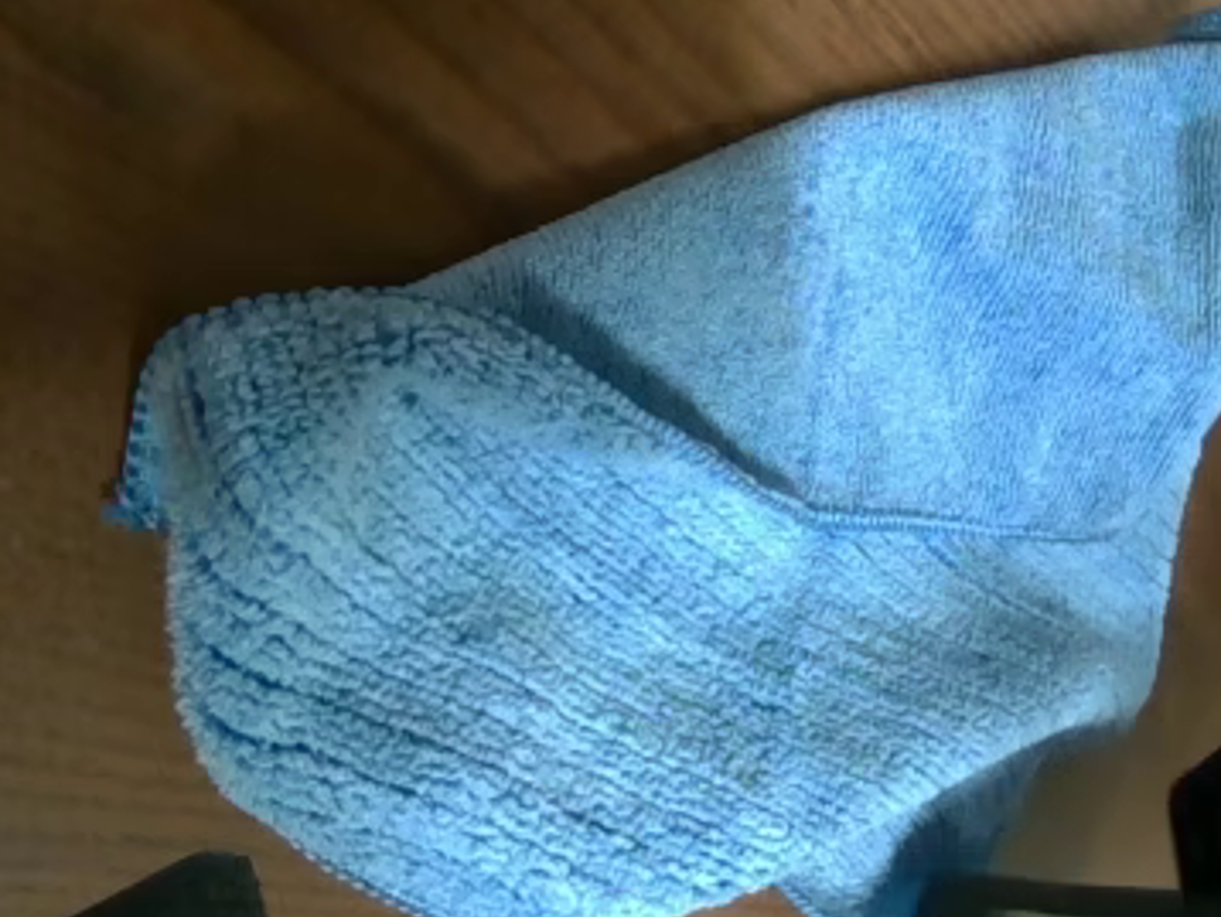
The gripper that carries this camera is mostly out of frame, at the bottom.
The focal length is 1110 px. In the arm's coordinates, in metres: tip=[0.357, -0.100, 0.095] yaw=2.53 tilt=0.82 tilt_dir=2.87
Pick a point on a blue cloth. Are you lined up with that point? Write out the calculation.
Blue cloth: pixel (666, 513)
Spot straight below the gripper: (323, 670)
Gap right in the image ≈ 0.064 m
Gap up in the image ≈ 0.013 m
Image right, in the arm's axes = (cos(yaw), sin(yaw)) = (cos(2.53), sin(2.53)) = (-0.819, 0.574)
Image up, in the arm's axes = (-sin(yaw), cos(yaw)) = (-0.574, -0.819)
Move = gap right × image right + gap up × image up = 0.064 × (-0.819, 0.574) + 0.013 × (-0.574, -0.819) = (-0.060, 0.026) m
Target = tip + move = (0.357, -0.100) + (-0.060, 0.026) = (0.297, -0.074) m
Distance to move = √((-0.060)² + 0.026²) = 0.065 m
Lined up (within 0.02 m)? 0.065 ≥ 0.02, so no
